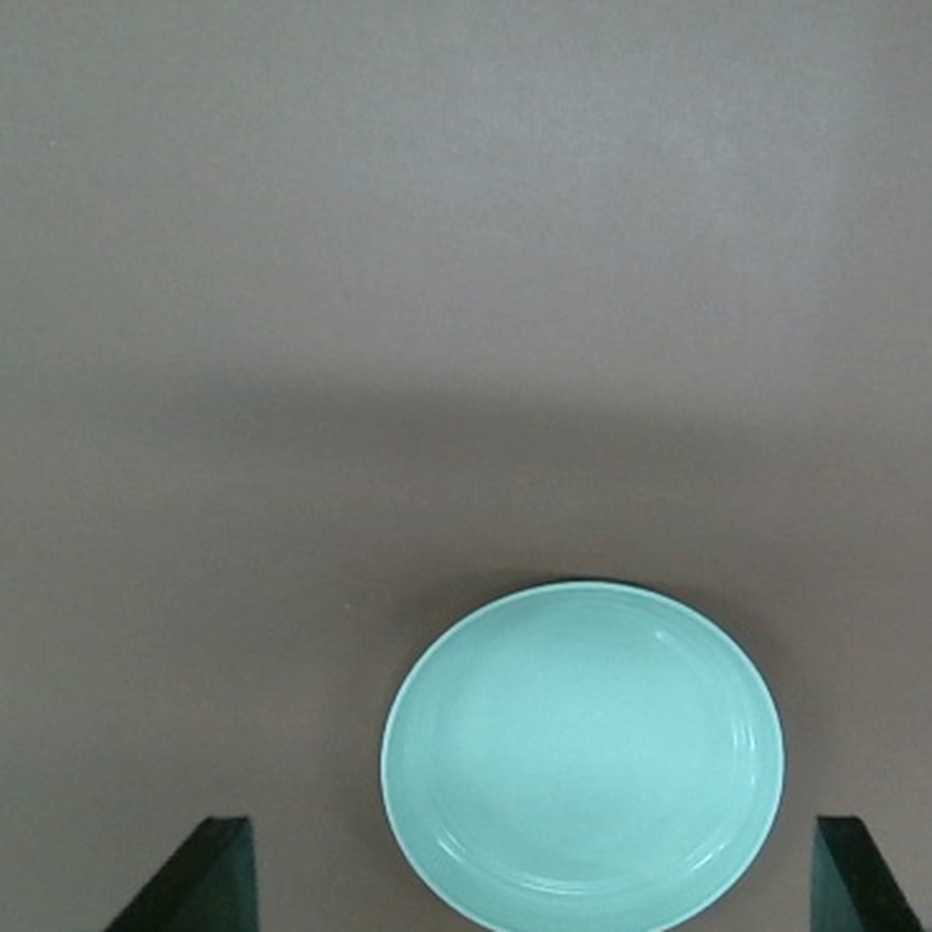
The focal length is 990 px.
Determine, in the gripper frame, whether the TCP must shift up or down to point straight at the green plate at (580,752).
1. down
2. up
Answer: 1
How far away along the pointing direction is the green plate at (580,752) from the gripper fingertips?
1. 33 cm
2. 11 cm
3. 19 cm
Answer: 1
